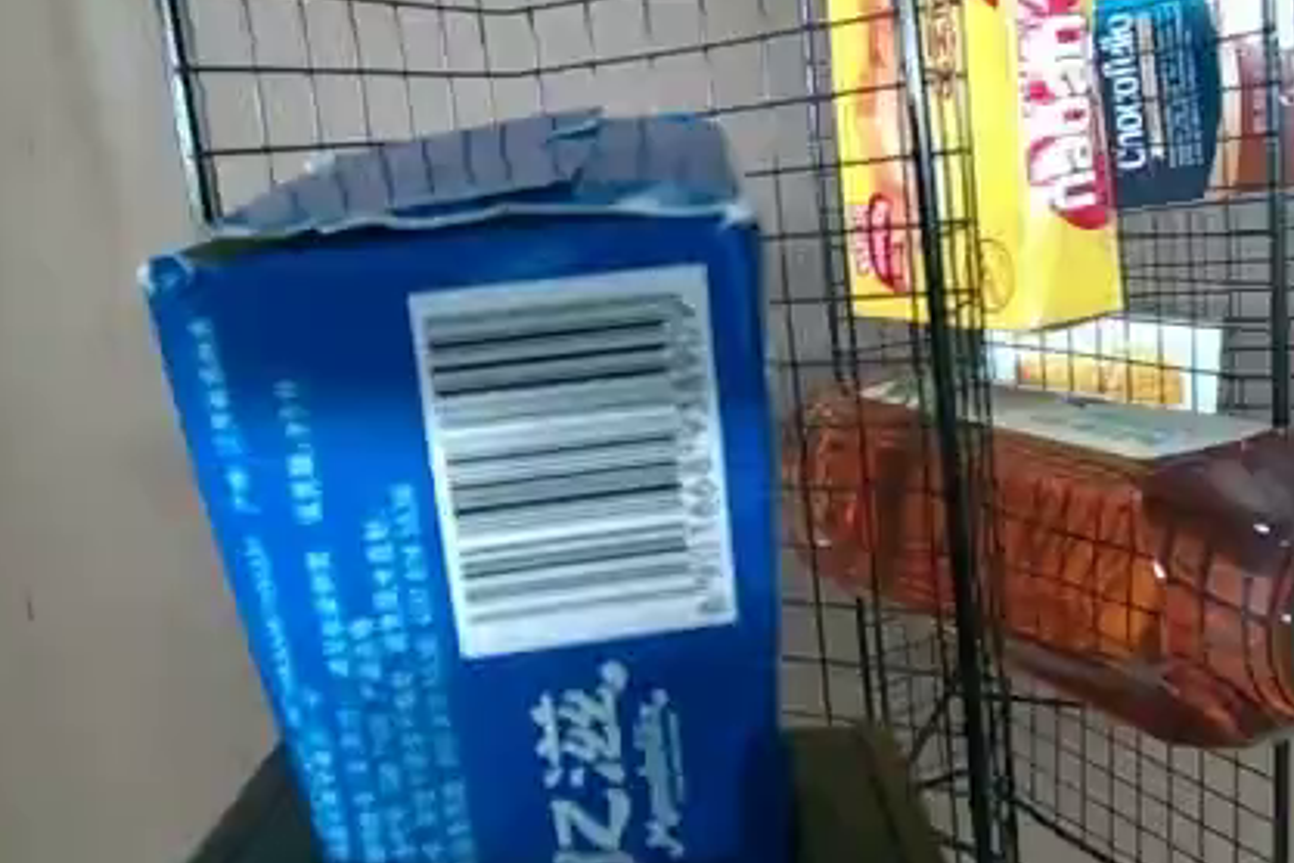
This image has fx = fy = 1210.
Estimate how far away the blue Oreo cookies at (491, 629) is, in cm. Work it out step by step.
Actual size ≈ 4.3 cm
Endpoints: (251, 644), (777, 613)
Apparent size = sqrt((777 - 251)^2 + (644 - 613)^2) = 527 px
Depth = focal length * actual size / apparent size = 1210 * 4.3 / 527 = 9.9 cm
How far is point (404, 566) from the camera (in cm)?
9.4
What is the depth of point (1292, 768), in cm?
55.0
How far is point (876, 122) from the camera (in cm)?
38.7
